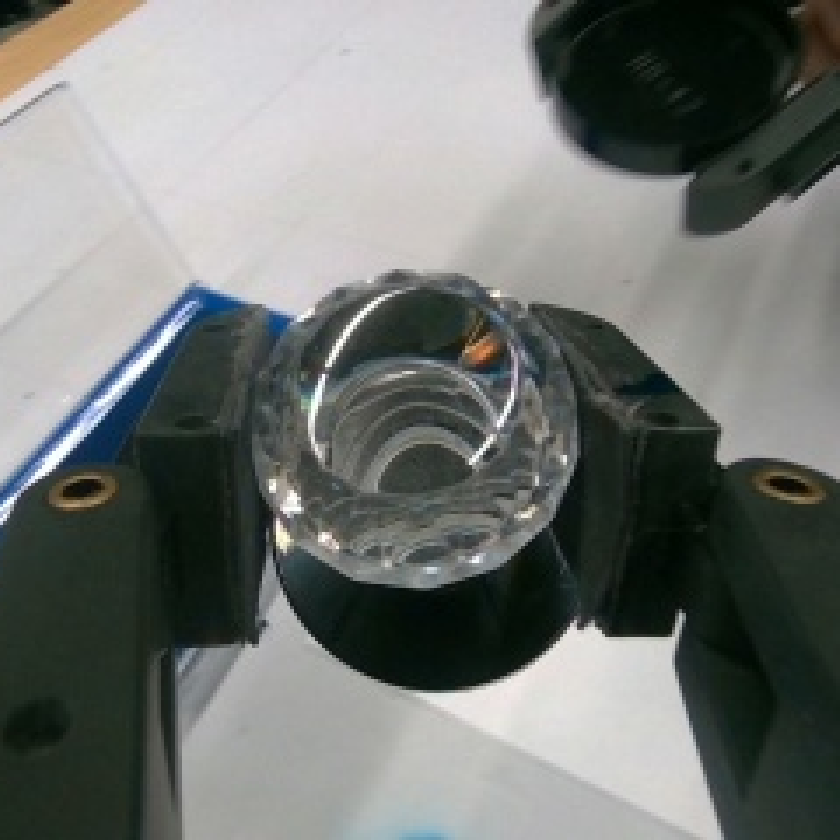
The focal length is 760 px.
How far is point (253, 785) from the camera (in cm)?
19.3
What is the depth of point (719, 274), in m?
0.299
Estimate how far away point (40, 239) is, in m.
0.258
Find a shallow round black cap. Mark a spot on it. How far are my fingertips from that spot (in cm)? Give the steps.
Where the fingertips would meet: pixel (391, 387), depth ≈ 10.8 cm
Shallow round black cap: pixel (673, 75), depth ≈ 17.1 cm
Ahead = object depth - fingertip depth = 17.1 - 10.8 = 6.3 cm
Right of the fingertips ≈ 6.7 cm
Down from the fingertips ≈ -7.4 cm
Distance = √(ahead² + right² + down²) = √(6.3² + 6.7² + (-7.4)²) = 11.8 cm
